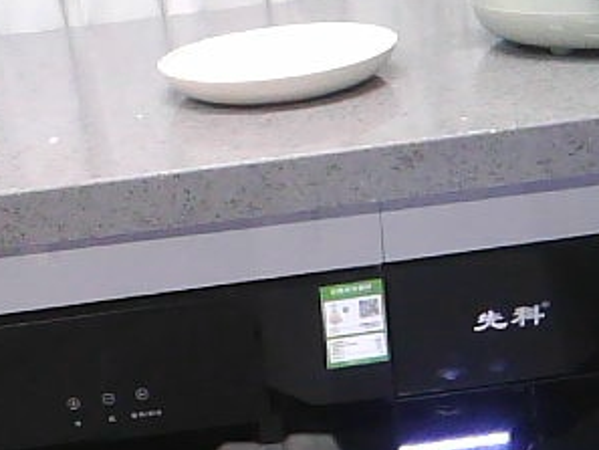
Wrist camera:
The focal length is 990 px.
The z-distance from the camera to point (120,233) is 26.0 in.
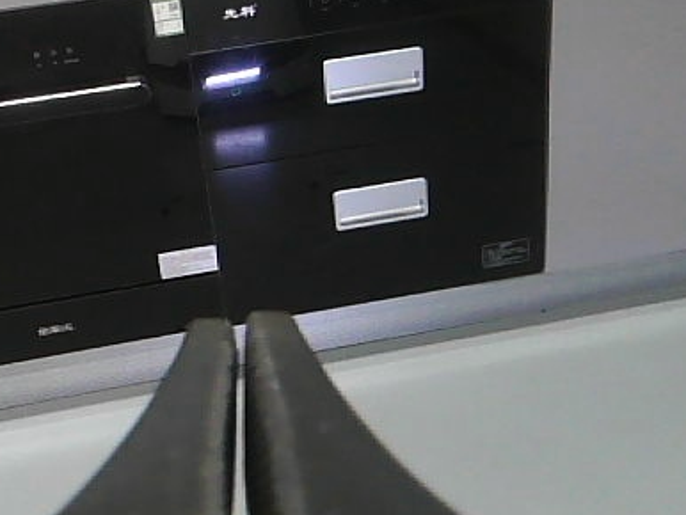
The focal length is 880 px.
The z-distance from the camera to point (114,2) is 49.7 in.
